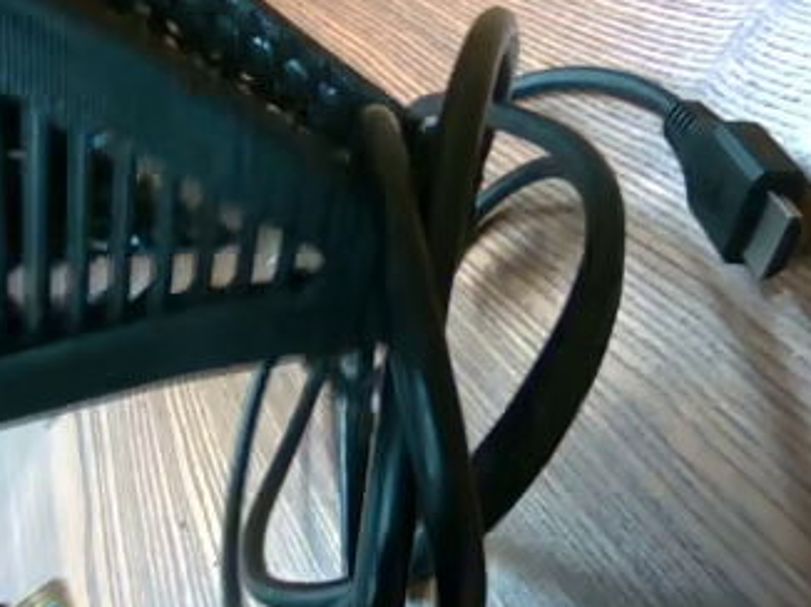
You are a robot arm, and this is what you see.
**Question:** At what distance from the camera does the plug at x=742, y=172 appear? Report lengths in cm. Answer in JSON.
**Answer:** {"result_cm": 15.2}

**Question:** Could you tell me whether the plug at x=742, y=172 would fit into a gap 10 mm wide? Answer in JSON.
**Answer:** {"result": false}

